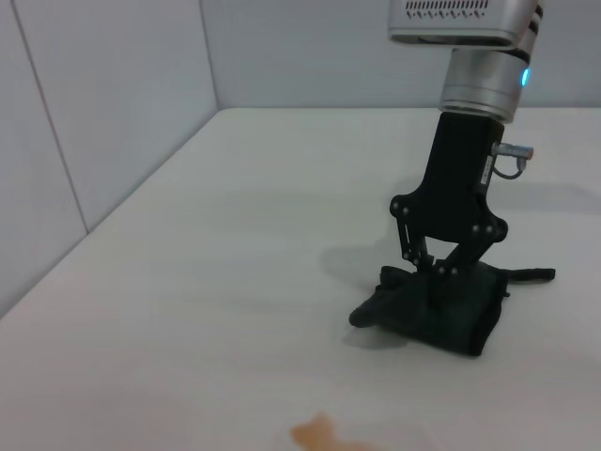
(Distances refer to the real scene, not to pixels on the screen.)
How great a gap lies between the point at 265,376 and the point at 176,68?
496 millimetres

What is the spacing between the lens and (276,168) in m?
0.727

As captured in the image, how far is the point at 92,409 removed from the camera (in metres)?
0.412

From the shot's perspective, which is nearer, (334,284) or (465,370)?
(465,370)

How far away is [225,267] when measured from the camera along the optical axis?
0.549 meters

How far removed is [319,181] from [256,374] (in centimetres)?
31.3

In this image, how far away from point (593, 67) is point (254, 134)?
472 mm

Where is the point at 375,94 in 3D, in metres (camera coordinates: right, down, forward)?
(0.121, -0.200, 0.857)

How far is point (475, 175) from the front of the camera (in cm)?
38.8

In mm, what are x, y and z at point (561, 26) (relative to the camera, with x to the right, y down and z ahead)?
(350, -265, 757)

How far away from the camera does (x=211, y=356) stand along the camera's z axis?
44.7 centimetres

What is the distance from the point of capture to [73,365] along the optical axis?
0.451m

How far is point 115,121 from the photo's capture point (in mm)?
650

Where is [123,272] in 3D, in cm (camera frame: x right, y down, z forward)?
(-16.4, 4.3, 55.4)

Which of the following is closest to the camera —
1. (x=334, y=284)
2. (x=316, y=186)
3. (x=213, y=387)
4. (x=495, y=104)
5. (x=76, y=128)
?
(x=495, y=104)

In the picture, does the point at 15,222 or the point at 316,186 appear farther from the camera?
the point at 316,186

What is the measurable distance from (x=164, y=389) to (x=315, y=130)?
1.622ft

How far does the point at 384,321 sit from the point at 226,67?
1.880ft

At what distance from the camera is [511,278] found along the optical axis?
1.623 feet

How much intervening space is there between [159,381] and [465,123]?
0.942 feet

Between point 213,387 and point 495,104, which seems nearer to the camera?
point 495,104

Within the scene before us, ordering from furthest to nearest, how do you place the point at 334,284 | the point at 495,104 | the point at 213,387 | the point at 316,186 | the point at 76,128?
the point at 316,186 > the point at 76,128 > the point at 334,284 > the point at 213,387 > the point at 495,104

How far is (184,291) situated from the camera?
0.522 m
